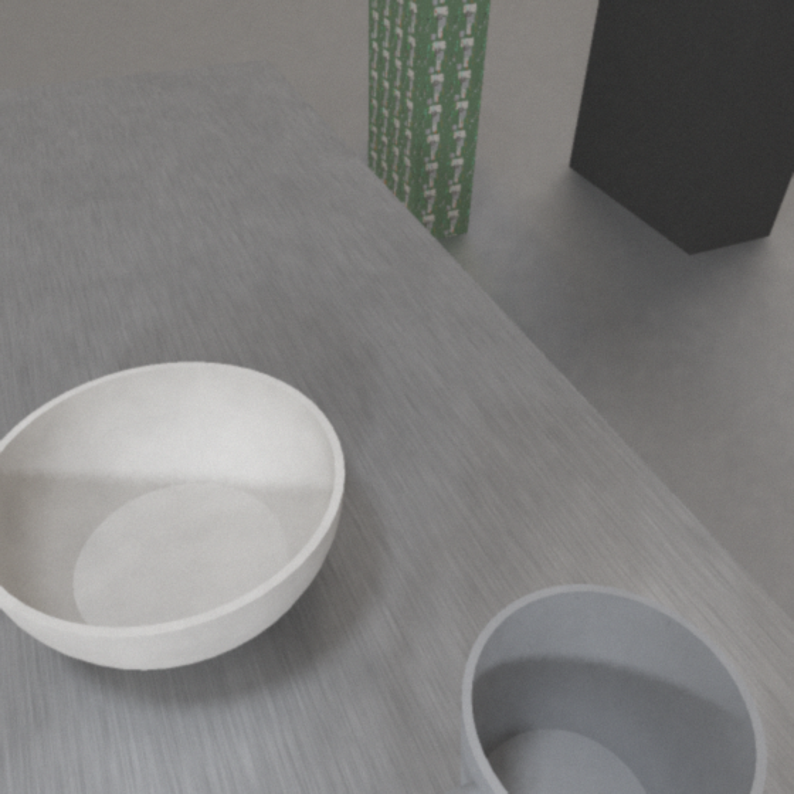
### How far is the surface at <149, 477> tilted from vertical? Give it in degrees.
40 degrees

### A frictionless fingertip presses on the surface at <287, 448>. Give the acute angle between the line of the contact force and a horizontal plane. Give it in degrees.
23 degrees

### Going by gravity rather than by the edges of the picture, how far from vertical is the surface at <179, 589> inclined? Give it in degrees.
90 degrees

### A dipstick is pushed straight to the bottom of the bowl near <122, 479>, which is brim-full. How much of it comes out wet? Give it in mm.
51 mm

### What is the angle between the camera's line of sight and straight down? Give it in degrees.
49 degrees

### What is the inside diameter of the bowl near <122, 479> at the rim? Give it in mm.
130 mm

